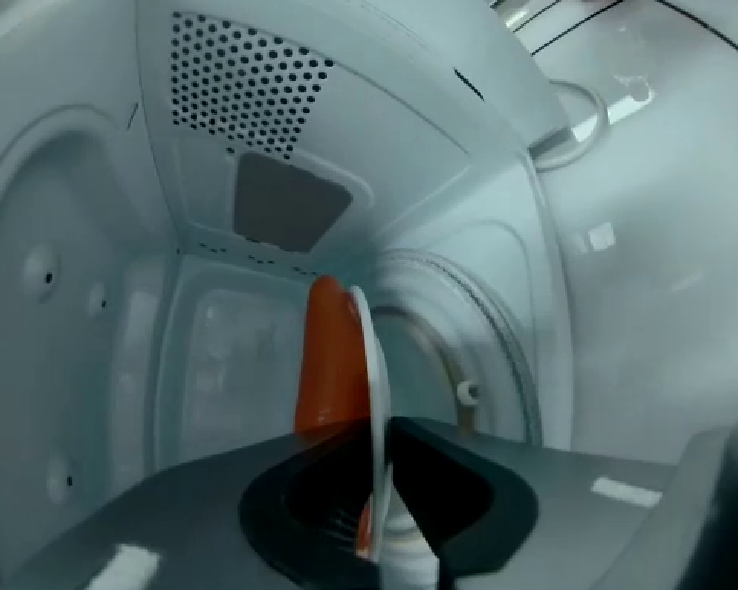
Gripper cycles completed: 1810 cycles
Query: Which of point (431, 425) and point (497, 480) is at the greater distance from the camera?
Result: Point (431, 425).
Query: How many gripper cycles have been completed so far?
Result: The gripper has completed 1810 cycles so far.
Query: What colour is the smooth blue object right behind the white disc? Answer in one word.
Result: Orange
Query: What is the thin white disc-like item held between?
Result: The gripper's black fingers
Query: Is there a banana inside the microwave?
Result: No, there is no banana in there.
